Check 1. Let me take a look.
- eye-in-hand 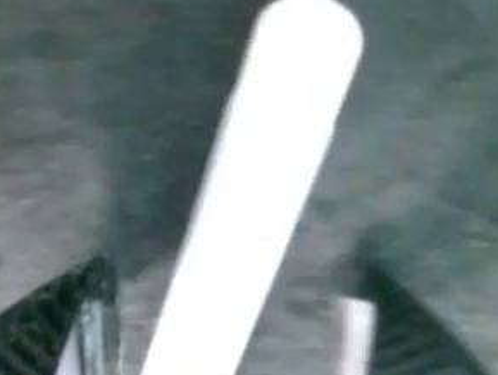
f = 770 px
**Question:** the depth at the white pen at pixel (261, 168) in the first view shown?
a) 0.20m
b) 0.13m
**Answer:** b

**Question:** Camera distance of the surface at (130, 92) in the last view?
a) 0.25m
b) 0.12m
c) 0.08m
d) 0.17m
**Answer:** b

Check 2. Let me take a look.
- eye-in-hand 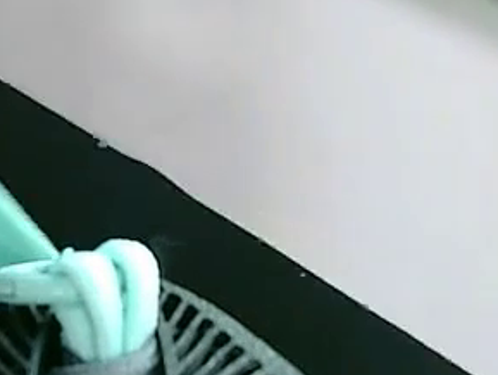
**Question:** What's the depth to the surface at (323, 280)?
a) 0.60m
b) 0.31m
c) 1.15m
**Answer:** a

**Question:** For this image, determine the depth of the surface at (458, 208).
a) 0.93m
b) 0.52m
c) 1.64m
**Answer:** b

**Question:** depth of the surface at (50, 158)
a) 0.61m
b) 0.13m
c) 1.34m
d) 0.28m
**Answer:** a

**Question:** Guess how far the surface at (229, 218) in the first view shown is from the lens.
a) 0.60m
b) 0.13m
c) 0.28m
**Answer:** b

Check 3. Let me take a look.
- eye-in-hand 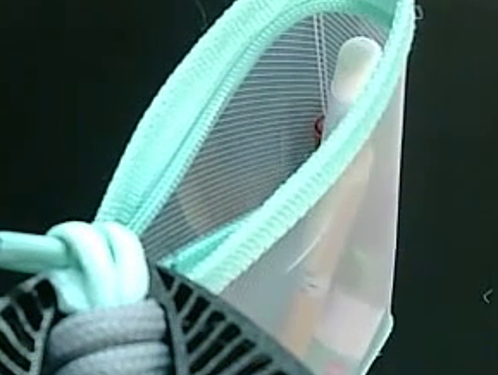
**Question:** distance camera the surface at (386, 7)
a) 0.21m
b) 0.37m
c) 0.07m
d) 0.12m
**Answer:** a

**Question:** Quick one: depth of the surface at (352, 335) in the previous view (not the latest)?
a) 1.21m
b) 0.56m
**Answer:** b

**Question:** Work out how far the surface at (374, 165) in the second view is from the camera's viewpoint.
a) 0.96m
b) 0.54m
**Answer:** b

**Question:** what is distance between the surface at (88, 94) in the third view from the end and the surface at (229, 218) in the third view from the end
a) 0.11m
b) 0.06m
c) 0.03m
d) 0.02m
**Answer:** c

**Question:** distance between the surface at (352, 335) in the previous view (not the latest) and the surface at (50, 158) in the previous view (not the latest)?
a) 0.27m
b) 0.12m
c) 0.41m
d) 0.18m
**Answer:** a

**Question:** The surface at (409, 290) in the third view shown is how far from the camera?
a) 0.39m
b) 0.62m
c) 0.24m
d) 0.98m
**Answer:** a

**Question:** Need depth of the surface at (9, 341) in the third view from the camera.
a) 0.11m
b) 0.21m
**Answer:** a

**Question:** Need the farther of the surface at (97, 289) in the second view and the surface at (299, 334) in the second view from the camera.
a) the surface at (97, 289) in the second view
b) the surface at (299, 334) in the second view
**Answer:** b

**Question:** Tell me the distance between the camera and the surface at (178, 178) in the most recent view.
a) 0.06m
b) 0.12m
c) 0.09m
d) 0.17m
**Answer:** d

